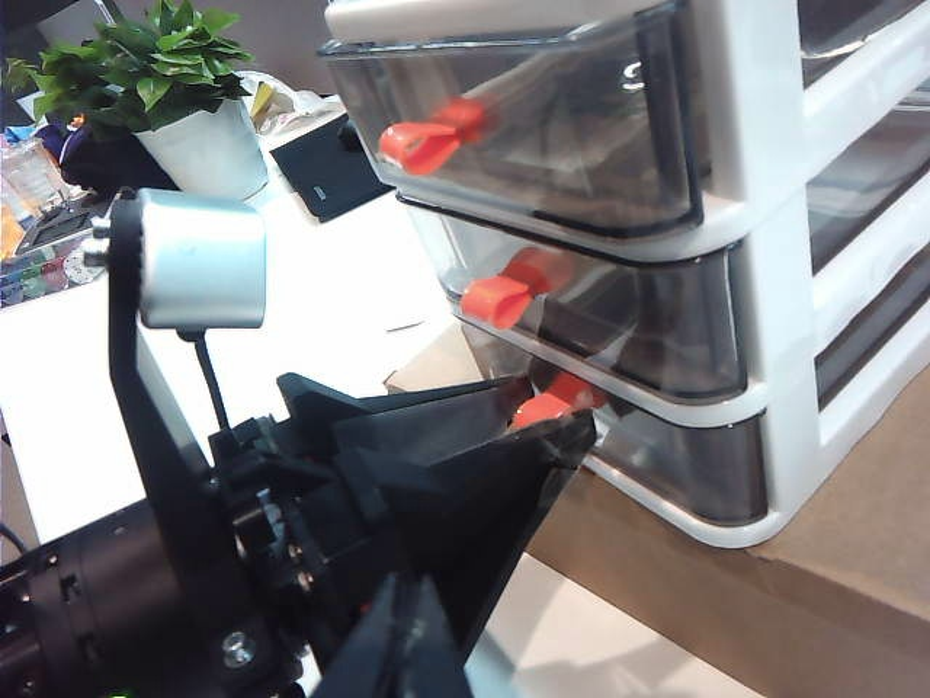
Give me the side offset to the drawer @ (560, 127), measured from the fingertips. I need it in millimeters.
Answer: Roughly 26 millimeters right.
gripper pushed 100 millimeters where it points... still short of the drawer @ (560, 127)?
Answer: No
